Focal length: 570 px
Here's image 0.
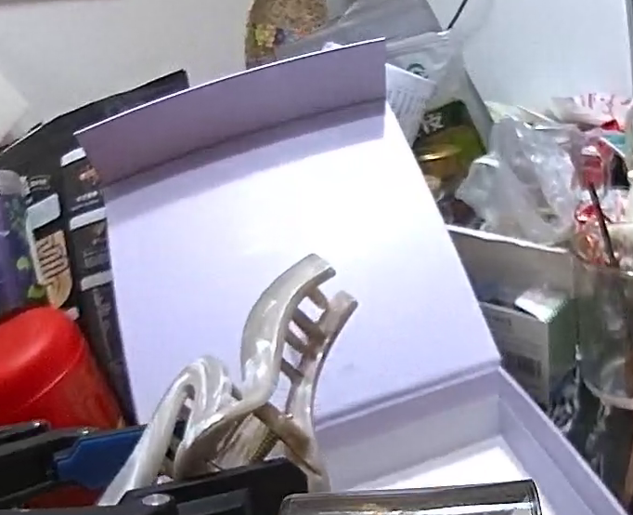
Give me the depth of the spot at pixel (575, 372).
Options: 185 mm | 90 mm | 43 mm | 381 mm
381 mm
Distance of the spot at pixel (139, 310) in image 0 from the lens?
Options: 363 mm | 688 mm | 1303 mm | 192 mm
363 mm
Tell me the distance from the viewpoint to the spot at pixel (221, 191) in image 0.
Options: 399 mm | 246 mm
399 mm
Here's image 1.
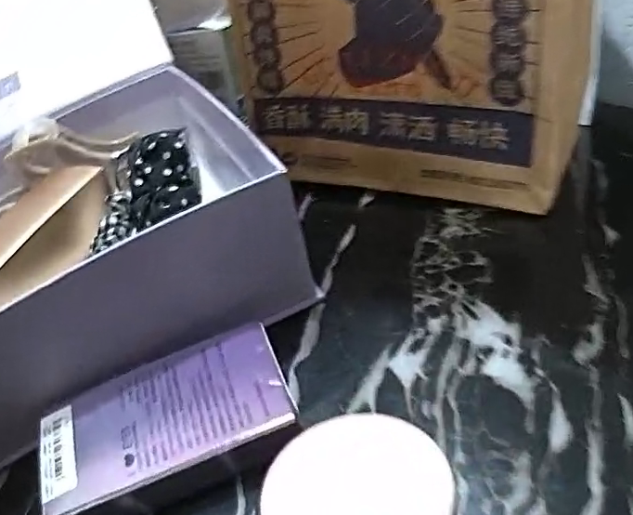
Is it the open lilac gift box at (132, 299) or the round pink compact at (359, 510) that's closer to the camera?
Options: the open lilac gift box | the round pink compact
the round pink compact
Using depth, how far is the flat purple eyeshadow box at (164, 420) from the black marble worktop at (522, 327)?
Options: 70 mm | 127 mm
127 mm
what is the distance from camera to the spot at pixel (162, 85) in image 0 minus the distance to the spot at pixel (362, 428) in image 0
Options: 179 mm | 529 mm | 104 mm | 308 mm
104 mm
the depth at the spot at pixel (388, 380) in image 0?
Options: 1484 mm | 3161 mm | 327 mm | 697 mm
327 mm
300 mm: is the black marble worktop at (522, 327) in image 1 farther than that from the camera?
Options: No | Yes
No
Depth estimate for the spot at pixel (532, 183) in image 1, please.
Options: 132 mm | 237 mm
237 mm
